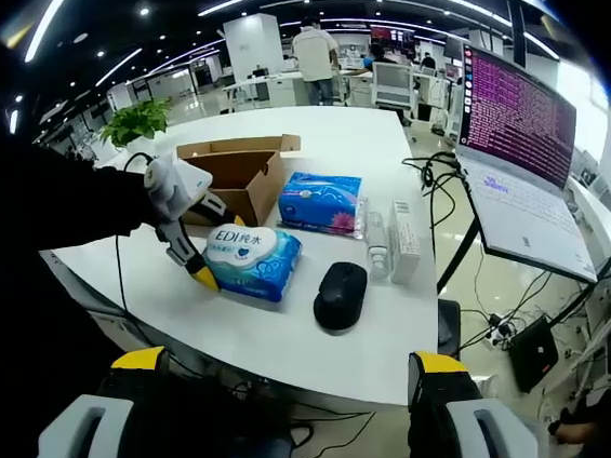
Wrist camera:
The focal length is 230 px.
[request] Which side of the frame, left or right, would you cut away to lose the plant while keeping the black mouse? Format: JSON
[reply] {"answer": "left"}
[request] Suppose a haze effect is added that grows stronger toward the bottom of the picture; which of the plant or the black mouse looks hazier? Format: JSON
[reply] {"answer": "the black mouse"}
[request] If the two objects switched spots, which would shift right in the camera's view, the plant or the black mouse? Format: JSON
[reply] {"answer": "the plant"}
